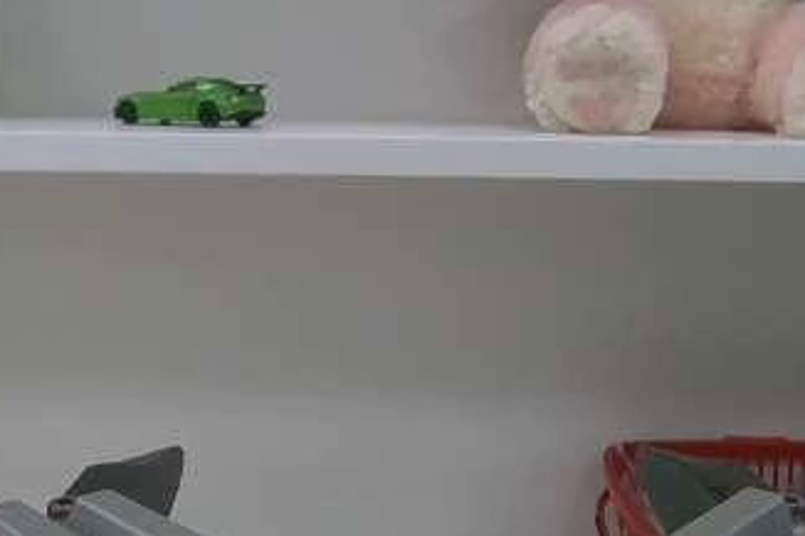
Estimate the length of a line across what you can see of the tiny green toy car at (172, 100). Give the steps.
Actual size ~ 7.8 cm
Edges: (120, 99), (265, 104)
Size in pixels = sqrt((265 - 120)**2 + (104 - 99)**2) = 145 px
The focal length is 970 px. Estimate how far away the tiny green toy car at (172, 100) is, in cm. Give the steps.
Distance from the camera = focal length * actual size / size in pixels = 970 * 7.8 / 145 = 52.2 cm
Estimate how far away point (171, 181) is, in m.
0.68
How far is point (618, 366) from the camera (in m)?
0.70
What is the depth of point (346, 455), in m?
0.71
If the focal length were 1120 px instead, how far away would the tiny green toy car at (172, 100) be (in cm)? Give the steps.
Distance from the camera = focal length * actual size / size in pixels = 1120 * 7.8 / 145 = 60.2 cm
